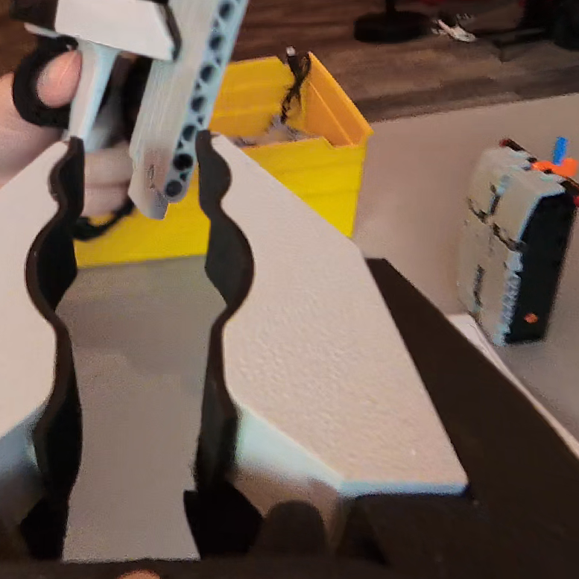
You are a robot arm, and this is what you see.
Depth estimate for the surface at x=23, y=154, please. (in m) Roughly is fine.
0.25 meters
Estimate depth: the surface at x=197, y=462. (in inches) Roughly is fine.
14 inches
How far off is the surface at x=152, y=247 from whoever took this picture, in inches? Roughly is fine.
20 inches
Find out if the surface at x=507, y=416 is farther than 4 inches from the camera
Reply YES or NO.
NO
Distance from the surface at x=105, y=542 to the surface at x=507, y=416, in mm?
291 millimeters
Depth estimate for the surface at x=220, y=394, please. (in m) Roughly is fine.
0.08 meters
